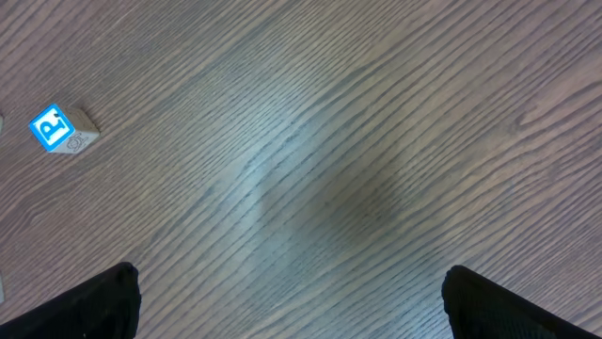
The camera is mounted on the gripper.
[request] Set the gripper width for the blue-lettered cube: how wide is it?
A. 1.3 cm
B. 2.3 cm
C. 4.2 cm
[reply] C
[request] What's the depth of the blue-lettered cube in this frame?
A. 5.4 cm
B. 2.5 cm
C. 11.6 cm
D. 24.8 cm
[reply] D
